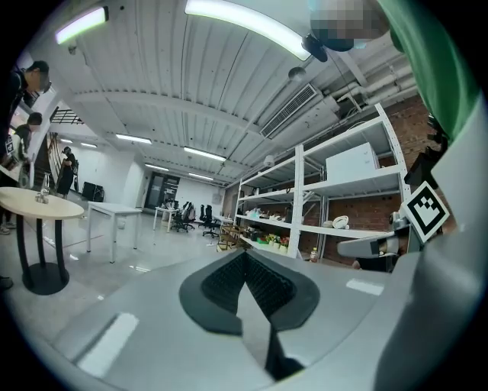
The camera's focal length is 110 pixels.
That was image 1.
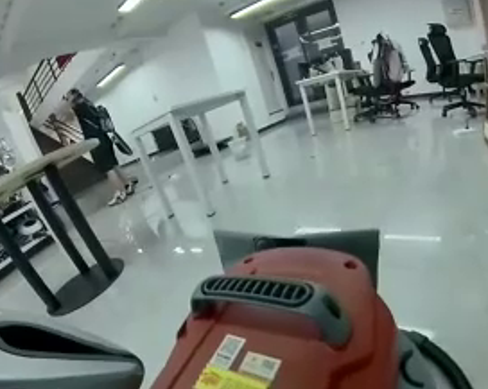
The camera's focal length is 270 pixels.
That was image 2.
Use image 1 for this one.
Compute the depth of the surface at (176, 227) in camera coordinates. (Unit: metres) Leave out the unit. 4.21
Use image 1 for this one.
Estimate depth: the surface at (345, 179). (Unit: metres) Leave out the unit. 0.74
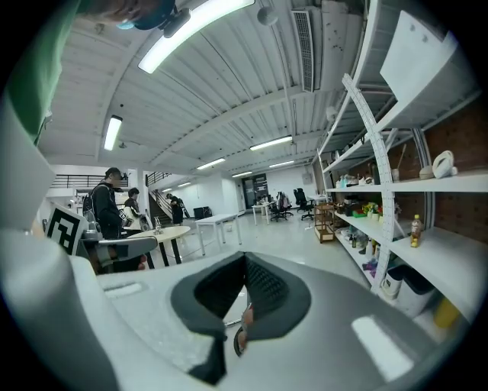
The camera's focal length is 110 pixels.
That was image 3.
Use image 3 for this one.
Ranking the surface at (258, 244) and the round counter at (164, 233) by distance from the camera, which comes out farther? surface at (258, 244)
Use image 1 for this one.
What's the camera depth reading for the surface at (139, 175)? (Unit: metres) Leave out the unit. 4.43
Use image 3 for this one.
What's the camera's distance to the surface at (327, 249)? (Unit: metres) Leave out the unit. 1.60
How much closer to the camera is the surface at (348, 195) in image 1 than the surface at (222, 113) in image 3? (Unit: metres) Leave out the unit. 0.95
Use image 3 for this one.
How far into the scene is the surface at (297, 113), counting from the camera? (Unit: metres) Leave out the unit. 2.29
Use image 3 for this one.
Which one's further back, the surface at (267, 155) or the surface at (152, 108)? surface at (267, 155)
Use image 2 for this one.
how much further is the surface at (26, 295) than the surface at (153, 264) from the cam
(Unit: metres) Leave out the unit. 0.31
